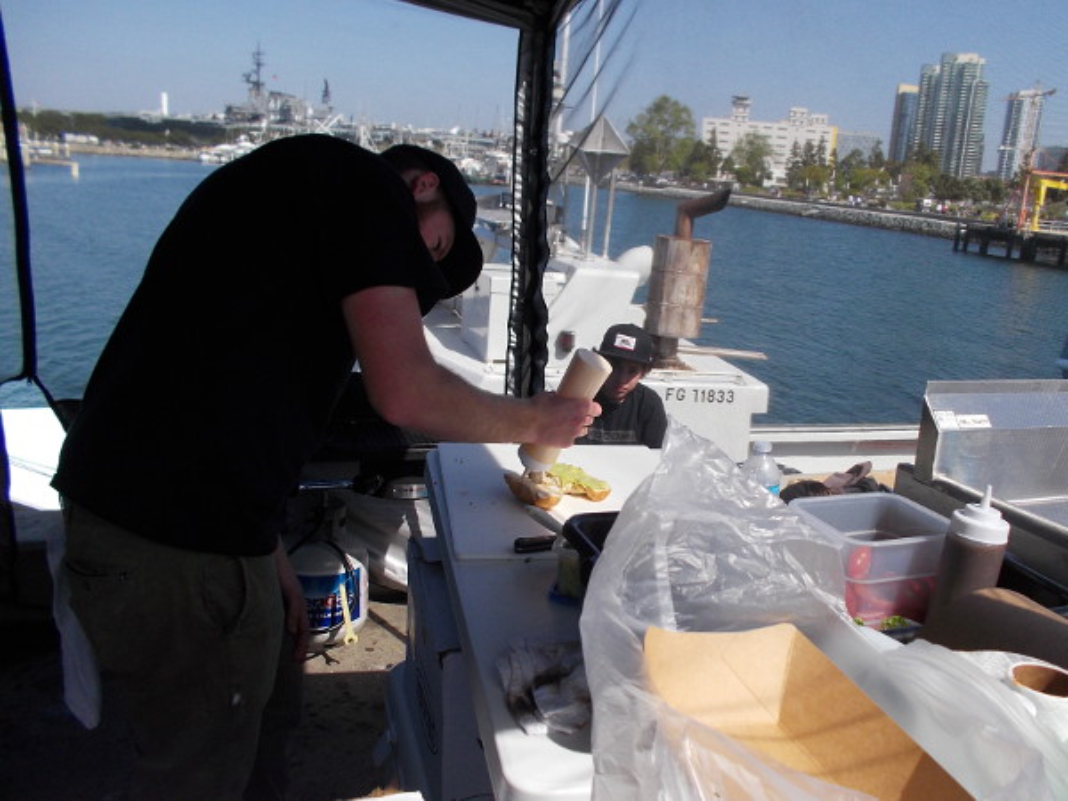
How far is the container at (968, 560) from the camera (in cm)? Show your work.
Opposite edges: (991, 486), (928, 619)
Physical size ~ 17.2 cm
Size in the image = sqrt((991 - 928)**2 + (619 - 486)**2) = 147 px
Focal length ~ 890 px
Distance from the camera = focal length * physical size / size in the image = 890 * 17.2 / 147 = 104.1 cm
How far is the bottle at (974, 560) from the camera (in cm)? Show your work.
Opposite edges: (991, 486), (928, 618)
Physical size ~ 17.1 cm
Size in the image = sqrt((991 - 928)**2 + (618 - 486)**2) = 146 px
Distance from the camera = focal length * physical size / size in the image = 890 * 17.1 / 146 = 104.2 cm
